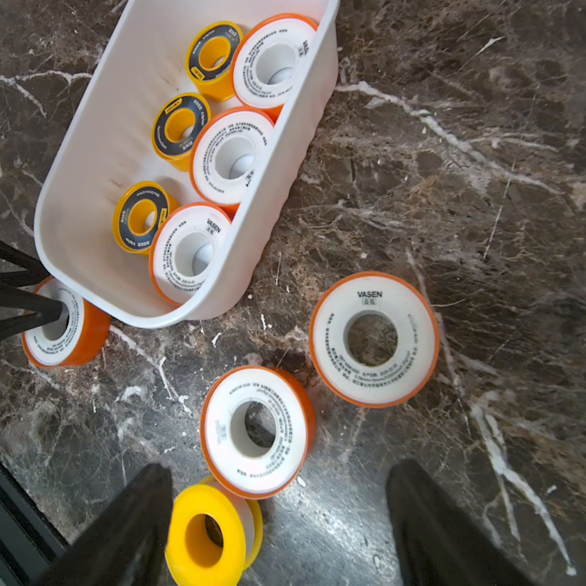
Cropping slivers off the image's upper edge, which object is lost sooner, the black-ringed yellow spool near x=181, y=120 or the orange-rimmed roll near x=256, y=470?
the black-ringed yellow spool
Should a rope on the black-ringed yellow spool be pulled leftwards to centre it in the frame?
no
